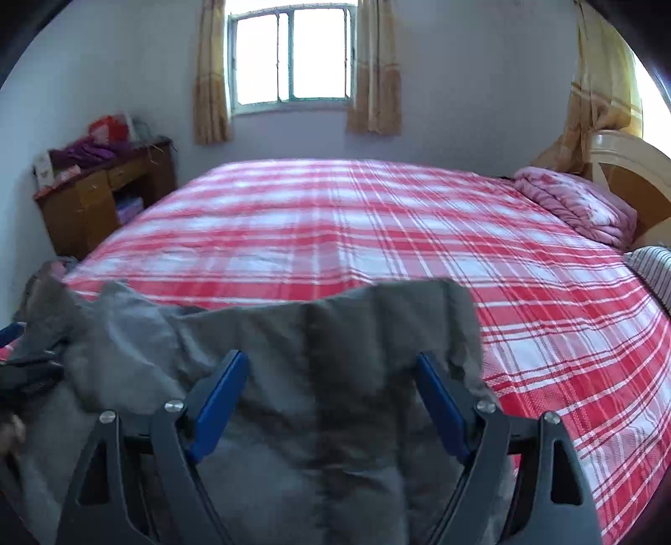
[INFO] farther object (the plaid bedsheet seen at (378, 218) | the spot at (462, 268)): The plaid bedsheet seen at (378, 218).
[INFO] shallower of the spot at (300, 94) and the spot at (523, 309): The spot at (523, 309).
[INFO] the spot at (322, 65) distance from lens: 56.2 inches.
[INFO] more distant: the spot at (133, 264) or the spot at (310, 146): The spot at (310, 146).
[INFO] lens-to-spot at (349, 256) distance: 14.9 inches.
